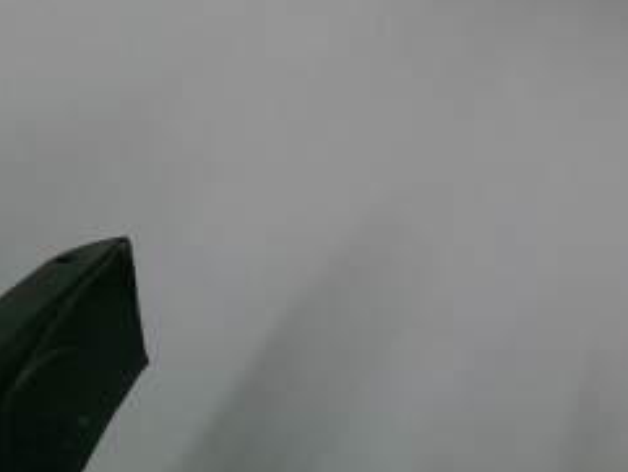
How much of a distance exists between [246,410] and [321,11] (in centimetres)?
15.8

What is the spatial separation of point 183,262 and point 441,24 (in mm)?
147

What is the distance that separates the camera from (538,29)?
0.24 meters

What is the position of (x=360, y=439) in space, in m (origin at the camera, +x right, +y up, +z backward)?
(0.013, -0.054, -0.150)

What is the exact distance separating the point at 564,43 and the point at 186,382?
0.667 feet

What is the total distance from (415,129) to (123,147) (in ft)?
0.33

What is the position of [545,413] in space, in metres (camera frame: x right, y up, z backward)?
(0.066, -0.050, -0.158)

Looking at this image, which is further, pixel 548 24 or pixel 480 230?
pixel 548 24

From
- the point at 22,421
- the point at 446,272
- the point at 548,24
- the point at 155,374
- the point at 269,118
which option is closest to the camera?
the point at 22,421

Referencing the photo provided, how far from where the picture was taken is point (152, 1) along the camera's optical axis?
0.22 m

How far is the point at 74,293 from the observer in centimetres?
7.6

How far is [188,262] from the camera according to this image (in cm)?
16.8

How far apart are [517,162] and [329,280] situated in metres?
0.09

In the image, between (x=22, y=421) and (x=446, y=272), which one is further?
(x=446, y=272)

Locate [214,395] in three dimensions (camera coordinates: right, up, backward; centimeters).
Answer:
(-2.6, -4.2, -15.1)

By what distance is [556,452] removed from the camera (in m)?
0.15

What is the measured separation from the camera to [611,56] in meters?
0.23

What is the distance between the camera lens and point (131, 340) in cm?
9.1

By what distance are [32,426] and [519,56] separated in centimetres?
22.1

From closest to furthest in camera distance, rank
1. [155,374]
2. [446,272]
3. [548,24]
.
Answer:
[155,374], [446,272], [548,24]

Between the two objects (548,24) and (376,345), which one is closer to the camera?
(376,345)

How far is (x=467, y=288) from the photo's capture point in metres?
0.17

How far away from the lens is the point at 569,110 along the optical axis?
216mm
